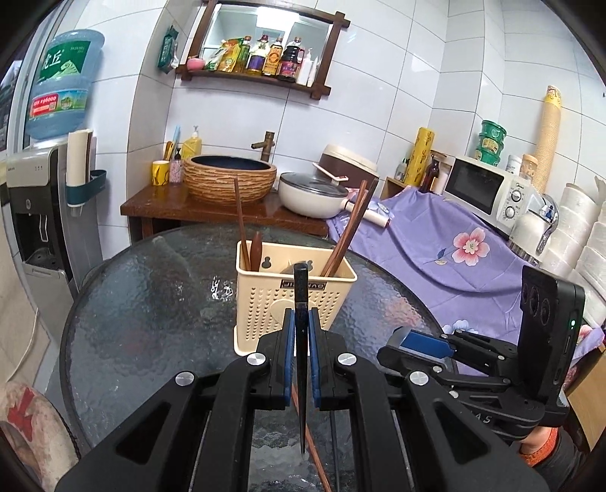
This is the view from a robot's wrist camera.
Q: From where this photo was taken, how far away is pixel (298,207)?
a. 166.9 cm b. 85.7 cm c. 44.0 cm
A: b
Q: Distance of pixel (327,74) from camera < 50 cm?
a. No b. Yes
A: a
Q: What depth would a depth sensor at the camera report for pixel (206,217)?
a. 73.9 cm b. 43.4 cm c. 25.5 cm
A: a
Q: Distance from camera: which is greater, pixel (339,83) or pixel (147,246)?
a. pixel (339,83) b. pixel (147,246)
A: a
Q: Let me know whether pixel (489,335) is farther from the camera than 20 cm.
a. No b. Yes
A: b
